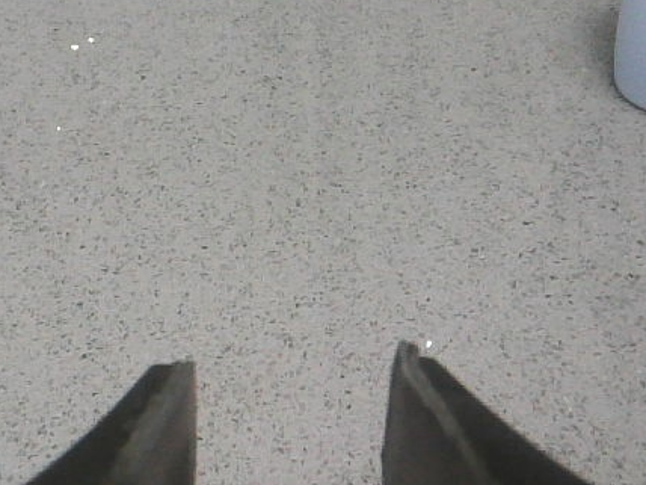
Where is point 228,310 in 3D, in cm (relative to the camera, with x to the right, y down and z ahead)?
(-4.6, 3.3, 35.9)

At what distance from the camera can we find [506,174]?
0.403 meters

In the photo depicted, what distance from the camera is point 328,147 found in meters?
0.420

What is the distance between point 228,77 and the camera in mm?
459

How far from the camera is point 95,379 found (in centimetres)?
33.9

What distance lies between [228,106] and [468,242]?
16.8 cm

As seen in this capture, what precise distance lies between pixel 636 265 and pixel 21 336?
0.298 metres

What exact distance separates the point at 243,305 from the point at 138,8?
258mm

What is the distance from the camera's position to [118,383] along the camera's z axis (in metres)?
0.338

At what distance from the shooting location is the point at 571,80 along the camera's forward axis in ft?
1.454

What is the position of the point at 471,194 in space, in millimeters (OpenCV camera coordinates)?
(78, -26, 396)

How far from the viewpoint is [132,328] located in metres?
0.354

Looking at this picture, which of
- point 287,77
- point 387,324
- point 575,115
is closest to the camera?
point 387,324

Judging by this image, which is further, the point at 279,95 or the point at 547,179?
the point at 279,95

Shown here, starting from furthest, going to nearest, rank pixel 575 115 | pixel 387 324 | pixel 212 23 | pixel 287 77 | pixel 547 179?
pixel 212 23 → pixel 287 77 → pixel 575 115 → pixel 547 179 → pixel 387 324

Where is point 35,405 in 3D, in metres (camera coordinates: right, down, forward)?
(-0.131, 0.074, 0.332)

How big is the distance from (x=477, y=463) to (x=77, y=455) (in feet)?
0.148

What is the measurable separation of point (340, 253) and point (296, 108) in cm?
11.0

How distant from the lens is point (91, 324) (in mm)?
357

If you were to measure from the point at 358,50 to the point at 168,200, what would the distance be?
0.160 meters

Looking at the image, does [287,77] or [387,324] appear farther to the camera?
[287,77]

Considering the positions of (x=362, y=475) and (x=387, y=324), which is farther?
(x=387, y=324)

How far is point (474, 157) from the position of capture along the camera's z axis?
1.348 ft
